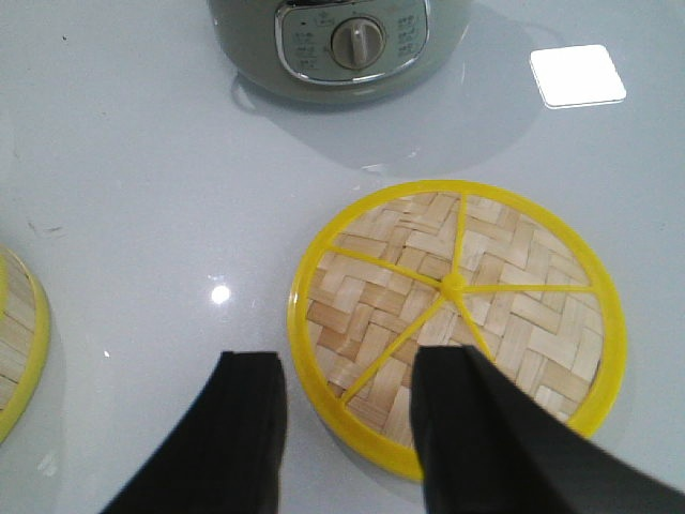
the surface at 673,338 depth from viewpoint (inches) = 14.0
camera range to the surface at 338,78 (inches) = 16.9
the surface at 400,469 observed depth (inches) = 12.1
distance the surface at 611,291 to the surface at 400,469 (inches) = 7.2
